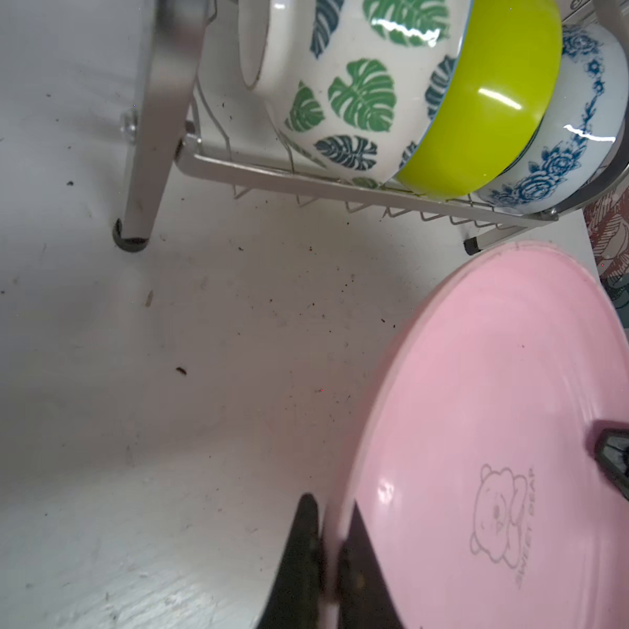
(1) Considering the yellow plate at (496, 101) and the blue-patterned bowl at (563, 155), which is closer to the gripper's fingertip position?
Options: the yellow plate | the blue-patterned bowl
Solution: the yellow plate
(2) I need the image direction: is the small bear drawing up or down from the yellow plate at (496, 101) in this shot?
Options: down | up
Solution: down
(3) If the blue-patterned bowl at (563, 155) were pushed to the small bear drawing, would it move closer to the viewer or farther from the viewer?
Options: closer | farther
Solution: closer
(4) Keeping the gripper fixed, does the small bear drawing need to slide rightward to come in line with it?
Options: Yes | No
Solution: No
